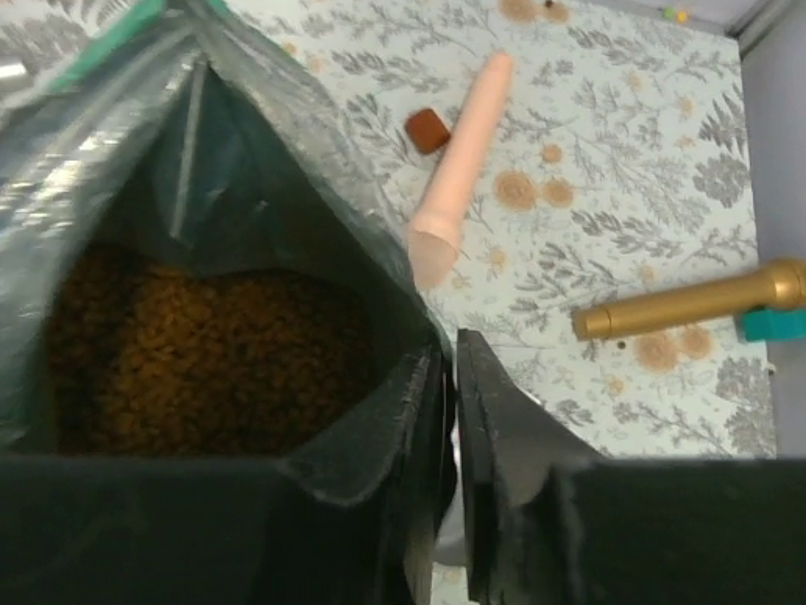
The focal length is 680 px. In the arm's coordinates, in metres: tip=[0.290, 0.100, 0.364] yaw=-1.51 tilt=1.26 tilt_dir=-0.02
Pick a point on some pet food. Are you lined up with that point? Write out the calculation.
Pet food: at (206, 350)
Where the gripper would land if it went straight down: (330, 467)
Gap right in the picture ≈ -0.058 m
Gap up in the picture ≈ 0.010 m
Picture right, in the arm's axes = (cos(yaw), sin(yaw)) = (cos(-1.51), sin(-1.51)) = (0.061, -0.998)
Picture up, in the arm's axes = (-sin(yaw), cos(yaw)) = (0.998, 0.061)
Move = gap right × picture right + gap up × picture up = -0.058 × (0.061, -0.998) + 0.010 × (0.998, 0.061) = (0.006, 0.058) m
New position = tip + move = (0.290, 0.100) + (0.006, 0.058) = (0.296, 0.158) m
Length of the move = √(0.006² + 0.058²) = 0.058 m
Lined up (within 0.02 m)? 0.058 ≥ 0.02, so no
